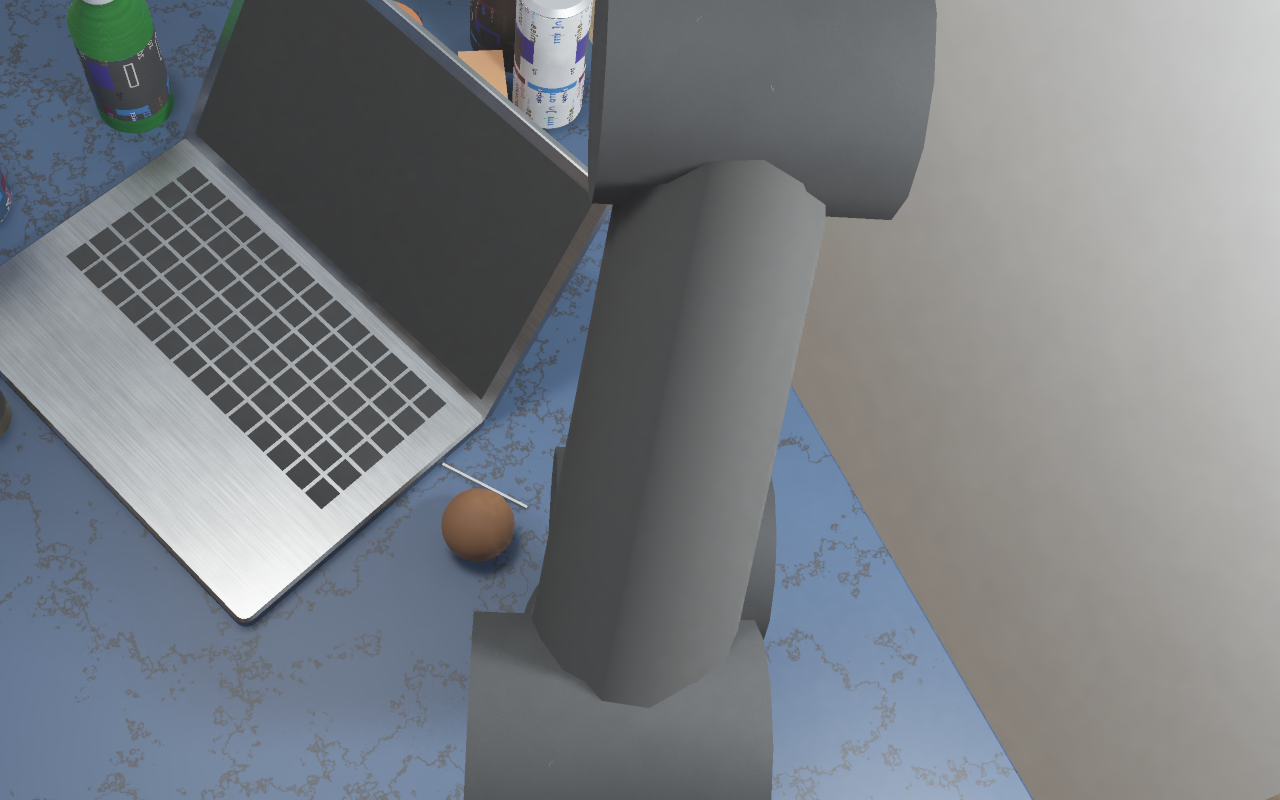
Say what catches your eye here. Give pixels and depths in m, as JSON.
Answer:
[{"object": "ball", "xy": [478, 524], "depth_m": 0.951}]

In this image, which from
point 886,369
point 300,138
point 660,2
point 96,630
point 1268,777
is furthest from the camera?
point 886,369

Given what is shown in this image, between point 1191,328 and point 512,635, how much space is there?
2.317 feet

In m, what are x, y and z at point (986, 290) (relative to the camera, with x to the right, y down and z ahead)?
(0.306, -0.097, 1.330)

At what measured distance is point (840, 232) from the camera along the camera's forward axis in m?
1.551

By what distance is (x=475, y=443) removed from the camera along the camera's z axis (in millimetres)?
1025

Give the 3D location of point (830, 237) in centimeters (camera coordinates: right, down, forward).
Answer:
(20.0, -17.0, 157.6)

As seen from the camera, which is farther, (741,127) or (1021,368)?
(1021,368)

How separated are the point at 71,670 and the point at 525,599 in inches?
11.17

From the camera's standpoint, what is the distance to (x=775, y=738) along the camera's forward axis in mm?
956

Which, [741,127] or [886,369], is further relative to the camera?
[886,369]

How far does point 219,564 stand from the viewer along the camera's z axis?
95.7 cm

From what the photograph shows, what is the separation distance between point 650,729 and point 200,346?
589mm

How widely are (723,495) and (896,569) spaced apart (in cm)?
50.6

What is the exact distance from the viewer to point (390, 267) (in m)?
1.027

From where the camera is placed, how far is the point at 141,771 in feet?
2.978

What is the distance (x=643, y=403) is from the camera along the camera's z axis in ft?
1.739

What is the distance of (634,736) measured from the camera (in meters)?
0.539
